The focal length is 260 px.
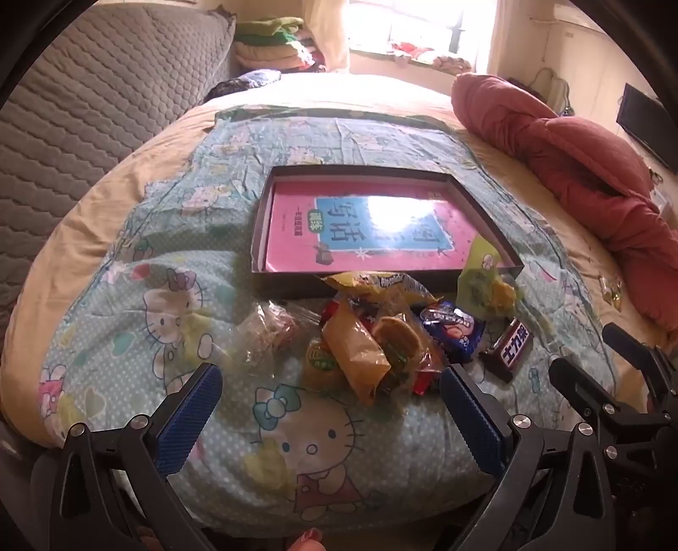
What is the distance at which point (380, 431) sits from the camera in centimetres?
16.7

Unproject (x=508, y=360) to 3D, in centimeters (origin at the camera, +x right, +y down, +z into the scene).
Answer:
(15.8, 6.2, 19.3)

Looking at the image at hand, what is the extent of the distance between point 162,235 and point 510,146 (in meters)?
0.954

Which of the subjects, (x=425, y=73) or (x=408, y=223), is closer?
(x=408, y=223)

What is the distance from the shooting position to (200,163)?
408 millimetres

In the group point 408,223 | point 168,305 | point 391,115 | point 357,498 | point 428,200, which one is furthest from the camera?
point 391,115

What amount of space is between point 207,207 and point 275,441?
0.972 feet

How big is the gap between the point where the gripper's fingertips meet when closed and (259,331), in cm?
7.3

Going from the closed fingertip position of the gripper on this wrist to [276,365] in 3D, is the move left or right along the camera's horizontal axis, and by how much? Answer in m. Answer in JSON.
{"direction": "left", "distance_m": 0.044}

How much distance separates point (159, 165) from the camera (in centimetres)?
40.0

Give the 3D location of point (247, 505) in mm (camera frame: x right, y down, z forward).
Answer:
(-60, 149, 130)

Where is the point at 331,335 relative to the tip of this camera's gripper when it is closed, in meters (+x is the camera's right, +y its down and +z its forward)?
(-0.001, -0.002, 0.058)

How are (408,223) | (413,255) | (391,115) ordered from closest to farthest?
(413,255), (408,223), (391,115)

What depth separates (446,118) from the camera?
788 mm

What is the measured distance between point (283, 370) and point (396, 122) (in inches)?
28.85

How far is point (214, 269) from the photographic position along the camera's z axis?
25.6 cm

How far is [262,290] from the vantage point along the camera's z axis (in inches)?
9.15

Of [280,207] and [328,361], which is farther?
[280,207]

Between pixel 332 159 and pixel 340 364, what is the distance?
39.8 centimetres

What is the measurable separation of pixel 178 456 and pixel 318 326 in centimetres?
16.7

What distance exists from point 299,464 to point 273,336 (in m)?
0.092

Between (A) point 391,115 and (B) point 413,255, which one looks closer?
(B) point 413,255

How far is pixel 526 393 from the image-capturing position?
0.183 metres

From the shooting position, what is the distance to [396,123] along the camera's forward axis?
62.7 cm

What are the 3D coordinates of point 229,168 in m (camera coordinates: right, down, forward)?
(-0.185, -0.217, 0.403)

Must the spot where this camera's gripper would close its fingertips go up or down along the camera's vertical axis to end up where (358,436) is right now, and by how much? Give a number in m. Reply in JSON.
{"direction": "down", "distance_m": 0.068}

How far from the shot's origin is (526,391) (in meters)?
0.184
